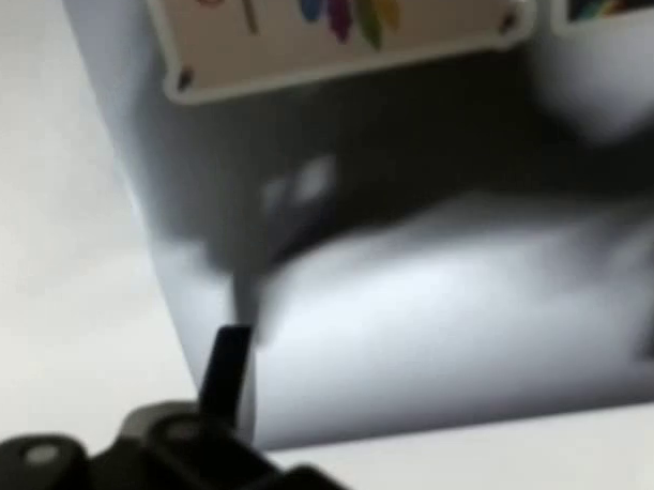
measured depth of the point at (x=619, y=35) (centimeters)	16
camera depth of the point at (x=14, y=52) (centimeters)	16
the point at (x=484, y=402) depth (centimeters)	21
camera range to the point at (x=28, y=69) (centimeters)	16
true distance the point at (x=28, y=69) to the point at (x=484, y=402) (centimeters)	14
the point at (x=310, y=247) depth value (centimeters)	18
